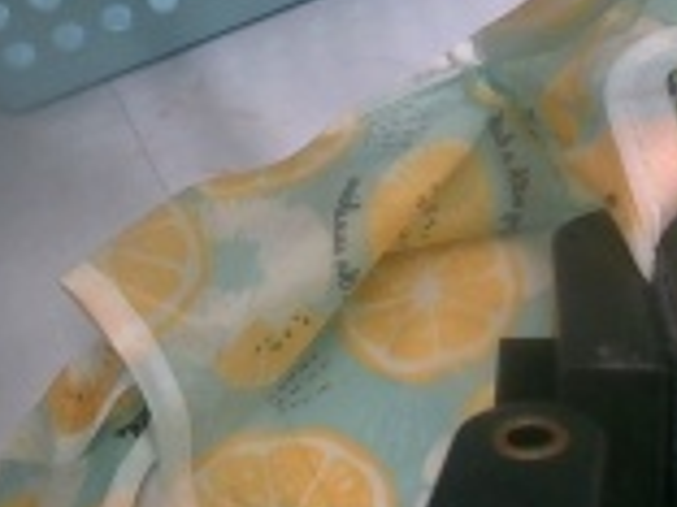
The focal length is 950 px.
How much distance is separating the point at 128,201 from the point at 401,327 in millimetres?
99

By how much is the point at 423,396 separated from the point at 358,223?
0.044 meters

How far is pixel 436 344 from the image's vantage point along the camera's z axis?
0.764 feet

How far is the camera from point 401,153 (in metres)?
0.233

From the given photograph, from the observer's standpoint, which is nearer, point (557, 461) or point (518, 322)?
point (557, 461)

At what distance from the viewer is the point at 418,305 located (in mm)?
240

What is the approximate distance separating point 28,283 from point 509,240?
0.133m

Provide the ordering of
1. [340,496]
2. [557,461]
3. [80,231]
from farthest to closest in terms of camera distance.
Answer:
[80,231] → [340,496] → [557,461]

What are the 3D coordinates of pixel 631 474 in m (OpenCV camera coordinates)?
(0.025, 0.019, 0.078)

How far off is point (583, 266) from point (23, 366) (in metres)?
0.198

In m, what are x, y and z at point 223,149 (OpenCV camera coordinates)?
(-0.033, -0.031, 0.297)

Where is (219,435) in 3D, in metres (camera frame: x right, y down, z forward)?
(-0.026, 0.041, 0.227)

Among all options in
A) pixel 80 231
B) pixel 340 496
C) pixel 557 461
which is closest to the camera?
pixel 557 461

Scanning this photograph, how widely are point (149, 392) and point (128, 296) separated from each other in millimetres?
21

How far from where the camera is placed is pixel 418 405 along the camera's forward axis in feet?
0.738

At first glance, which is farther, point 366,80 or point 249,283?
point 366,80

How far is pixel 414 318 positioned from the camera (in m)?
0.238

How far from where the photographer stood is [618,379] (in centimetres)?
7.8

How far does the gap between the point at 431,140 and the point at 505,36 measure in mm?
31

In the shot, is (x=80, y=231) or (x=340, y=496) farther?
(x=80, y=231)

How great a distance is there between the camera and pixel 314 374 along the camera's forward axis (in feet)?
0.769

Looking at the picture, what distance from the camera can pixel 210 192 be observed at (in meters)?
0.235

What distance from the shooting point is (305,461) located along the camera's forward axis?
0.223 m
